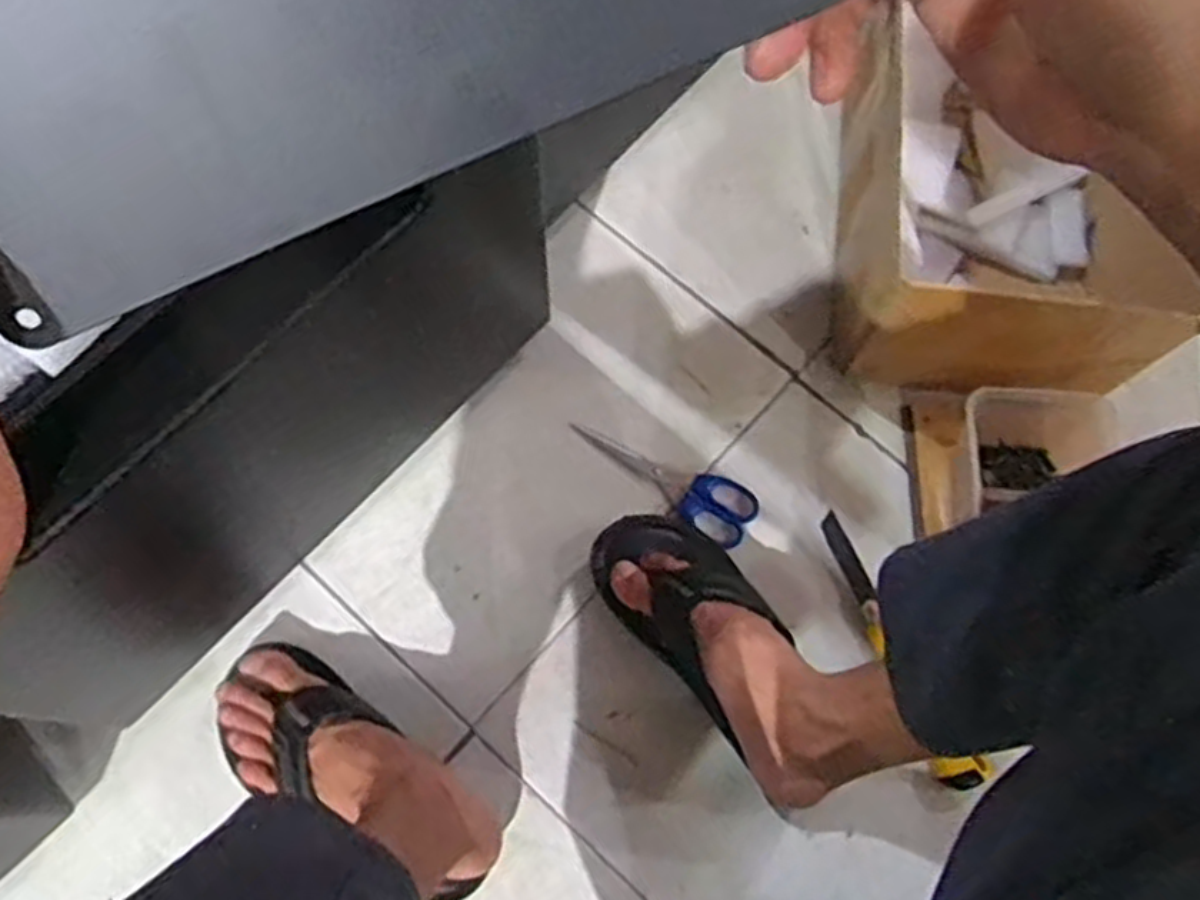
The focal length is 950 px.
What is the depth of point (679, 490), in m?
0.801
